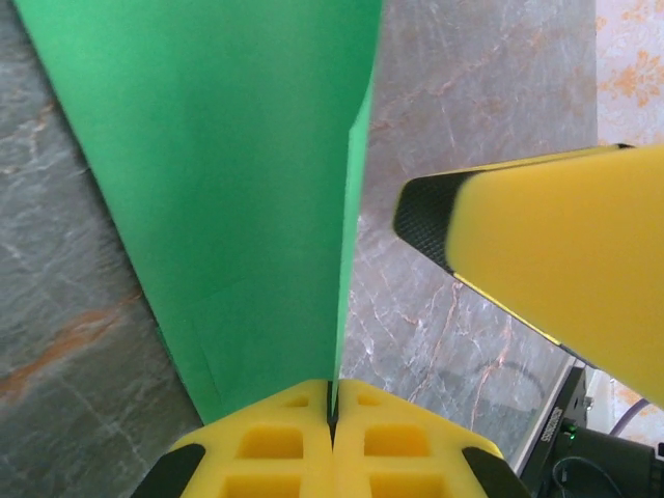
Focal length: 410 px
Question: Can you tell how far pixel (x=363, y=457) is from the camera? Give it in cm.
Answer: 6.1

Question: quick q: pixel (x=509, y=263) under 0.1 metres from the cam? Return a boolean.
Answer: True

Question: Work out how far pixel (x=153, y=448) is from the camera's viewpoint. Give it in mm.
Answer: 88

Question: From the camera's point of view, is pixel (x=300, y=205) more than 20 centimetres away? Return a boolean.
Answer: False

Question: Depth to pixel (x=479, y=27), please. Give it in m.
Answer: 0.208

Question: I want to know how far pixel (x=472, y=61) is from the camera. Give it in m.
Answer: 0.202

